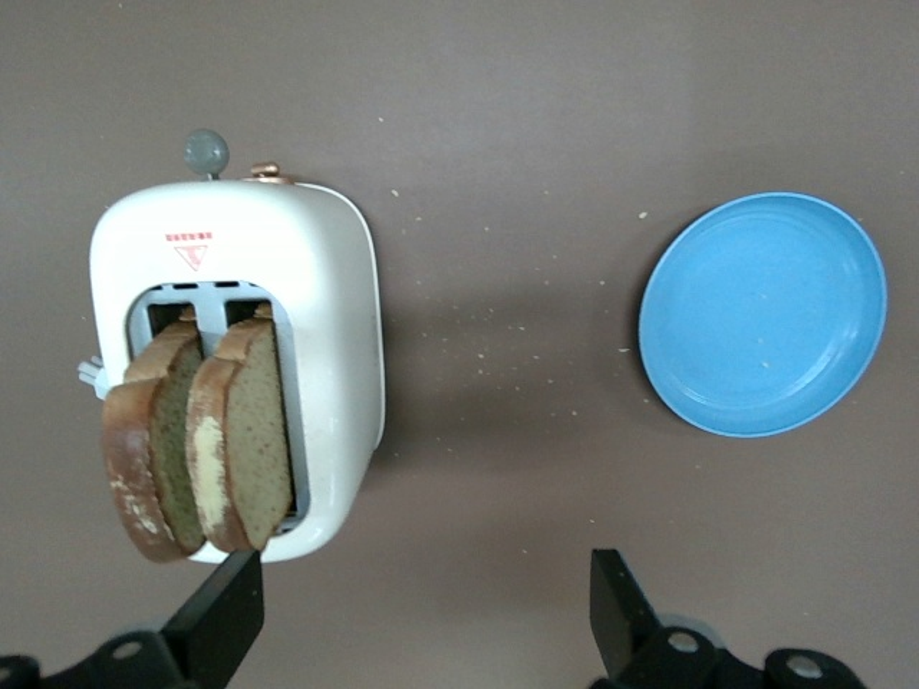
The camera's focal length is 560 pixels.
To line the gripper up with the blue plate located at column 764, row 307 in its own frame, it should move 25.8 centimeters to the right and 7.2 centimeters up.
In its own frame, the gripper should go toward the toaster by 11.5 centimeters to the left and 10.4 centimeters up.
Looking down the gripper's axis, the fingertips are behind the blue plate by 30.0 centimeters.
